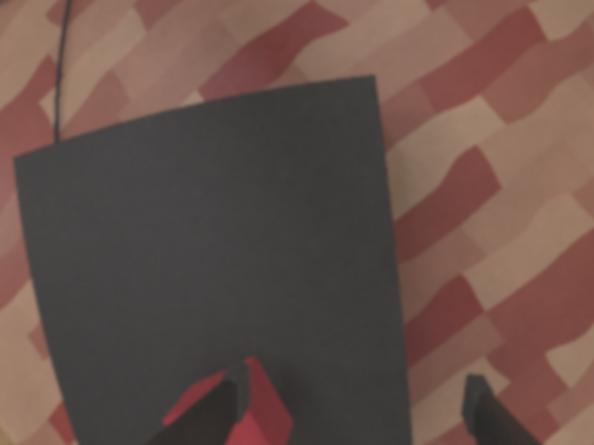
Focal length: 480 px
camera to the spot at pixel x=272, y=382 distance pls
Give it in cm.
18.9 centimeters.
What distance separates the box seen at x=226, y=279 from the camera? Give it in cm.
18.9 centimeters.
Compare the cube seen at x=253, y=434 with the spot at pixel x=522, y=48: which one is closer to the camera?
The cube seen at x=253, y=434.
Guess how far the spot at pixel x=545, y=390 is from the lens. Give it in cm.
25.6 centimeters.
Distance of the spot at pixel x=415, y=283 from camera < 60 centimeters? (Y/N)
Y.
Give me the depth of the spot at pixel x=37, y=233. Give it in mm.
200 millimeters.
